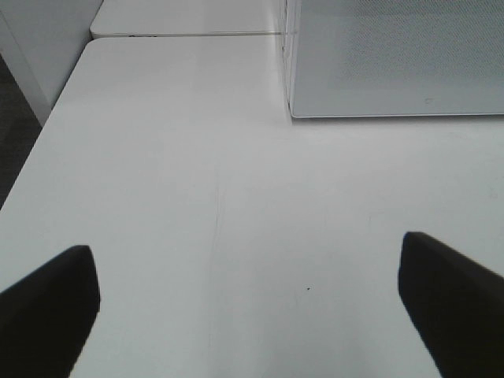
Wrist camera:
### in my own camera frame should I move up or down so I'm pointing straight at the microwave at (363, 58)
up

### Given the gripper's current pointing direction, how far ahead of the fingertips is the microwave? [cm] Roughly is fine.
35cm

### Should the hand be moved left or right to match up with the microwave?
right

